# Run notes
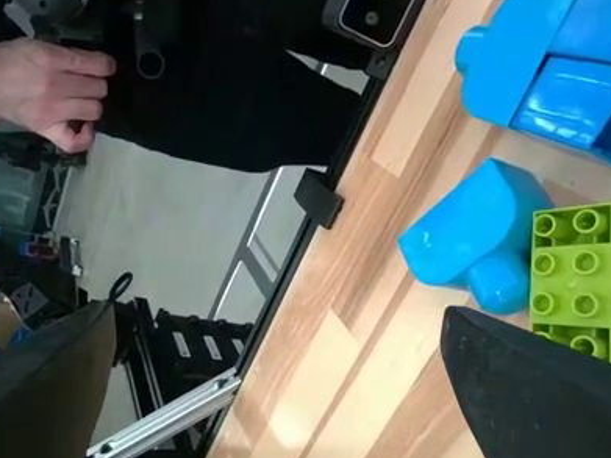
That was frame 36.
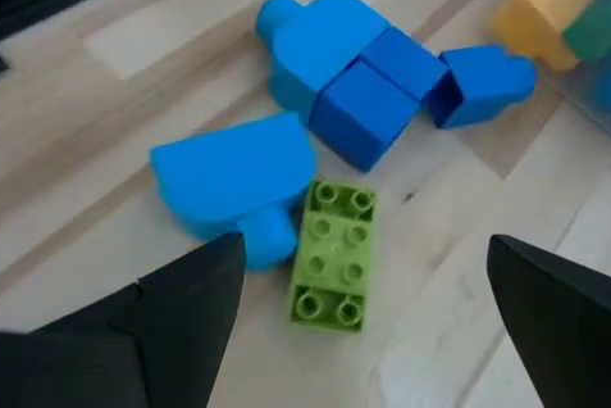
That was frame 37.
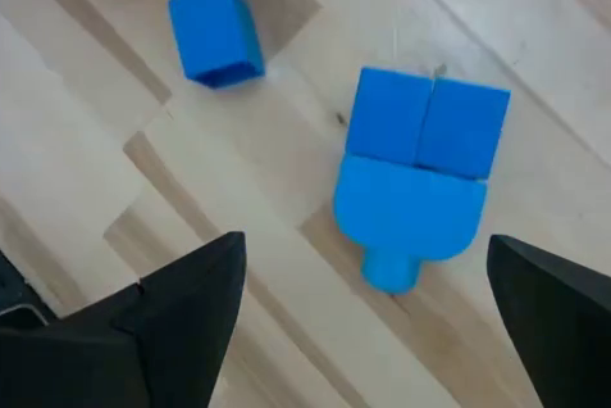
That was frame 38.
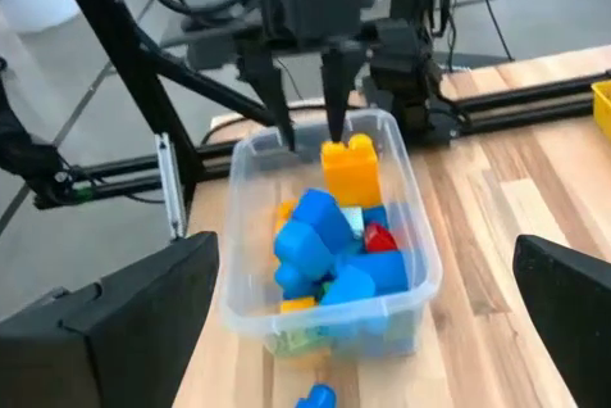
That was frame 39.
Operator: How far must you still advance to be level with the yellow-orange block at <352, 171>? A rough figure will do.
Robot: 37 centimeters
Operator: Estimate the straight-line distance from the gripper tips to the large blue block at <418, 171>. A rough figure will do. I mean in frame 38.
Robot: 8 centimeters
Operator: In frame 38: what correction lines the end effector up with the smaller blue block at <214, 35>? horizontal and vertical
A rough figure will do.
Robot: left 6 centimeters, up 5 centimeters
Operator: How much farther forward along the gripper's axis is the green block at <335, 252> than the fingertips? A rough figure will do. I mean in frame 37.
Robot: 6 centimeters
